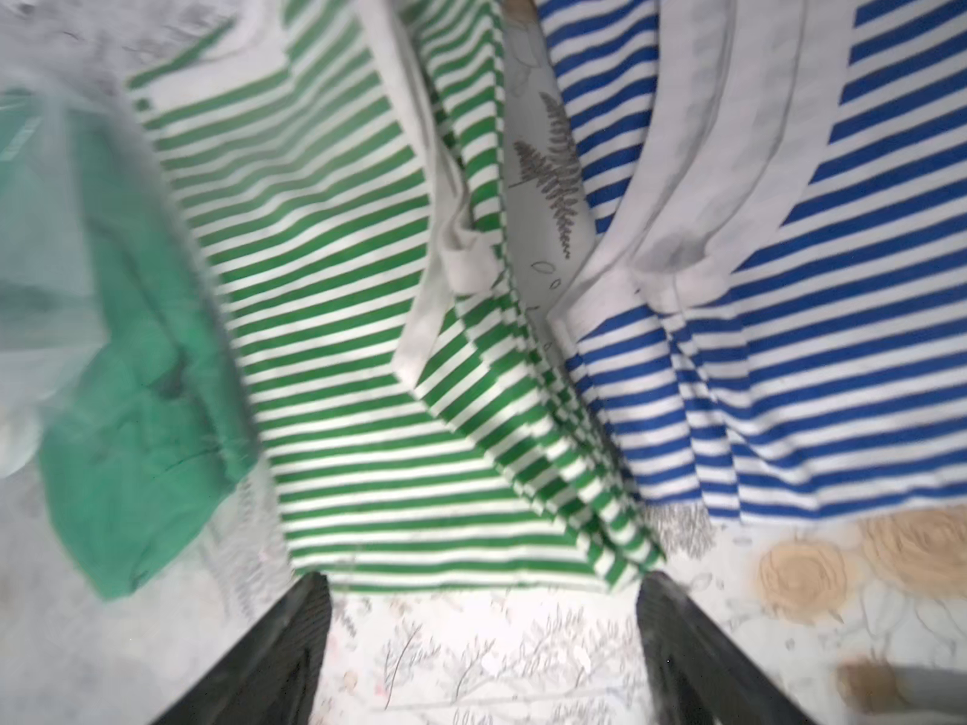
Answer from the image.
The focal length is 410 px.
Does the green garment at (148, 444) lie left or right of the jaws? Tell me briefly.
My answer: left.

Question for the scene: gripper goes 6 centimeters ahead in its facing direction — is the green garment at (148, 444) still beyond it? Reply YES or NO.
YES

